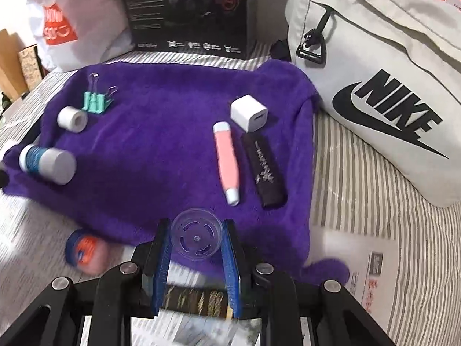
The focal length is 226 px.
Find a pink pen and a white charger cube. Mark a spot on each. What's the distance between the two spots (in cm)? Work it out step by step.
Pink pen: at (226, 163), depth ≈ 20.1 cm
White charger cube: at (248, 113), depth ≈ 21.4 cm
Offset in the image plane ≈ 5.5 cm
Depth offset = 21.4 - 20.1 = 1.3 cm
Straight-line distance = sqrt(offset in the image plane^2 + depth offset^2) = sqrt(5.5^2 + 1.3^2) = 5.7 cm
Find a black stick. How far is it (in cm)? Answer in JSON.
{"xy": [264, 170], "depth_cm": 19.1}
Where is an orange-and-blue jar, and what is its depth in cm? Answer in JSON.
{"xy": [84, 251], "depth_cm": 16.3}
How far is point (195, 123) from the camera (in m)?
0.248
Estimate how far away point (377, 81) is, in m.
0.153
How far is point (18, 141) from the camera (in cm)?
29.4
